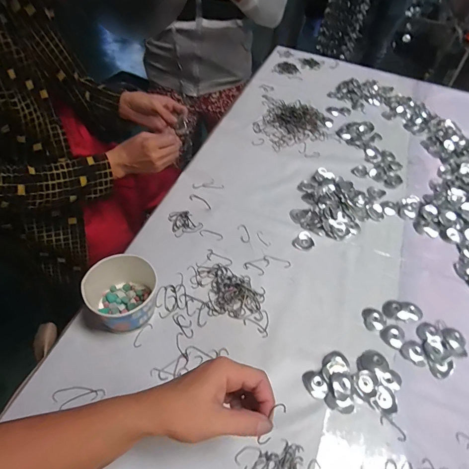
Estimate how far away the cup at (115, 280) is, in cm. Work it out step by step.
Opposite edges: (118, 254), (118, 332)
Actual size ≈ 11.0 cm
Size in pixels = 332 - 254 = 78 px
Focal length ≈ 340 px
Distance = focal length · actual size / size in pixels = 340 · 11.0 / 78 = 47.9 cm
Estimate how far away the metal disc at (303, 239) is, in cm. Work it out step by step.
Opposite edges: (309, 232), (294, 247)
Actual size ≈ 3.7 cm
Size in pixels = √((309 - 294)² + (247 - 232)²) = 21 px
Distance = focal length · actual size / size in pixels = 340 · 3.7 / 21 = 59.9 cm
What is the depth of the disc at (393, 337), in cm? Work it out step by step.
Opposite edges: (394, 324), (394, 349)
Actual size ≈ 3.7 cm
Size in pixels = 349 - 324 = 25 px
Distance = focal length · actual size / size in pixels = 340 · 3.7 / 25 = 50.3 cm
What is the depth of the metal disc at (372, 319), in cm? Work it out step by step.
Opposite edges: (363, 320), (386, 320)
Actual size ≈ 3.6 cm
Size in pixels = 386 - 363 = 23 px
Distance = focal length · actual size / size in pixels = 340 · 3.6 / 23 = 53.2 cm
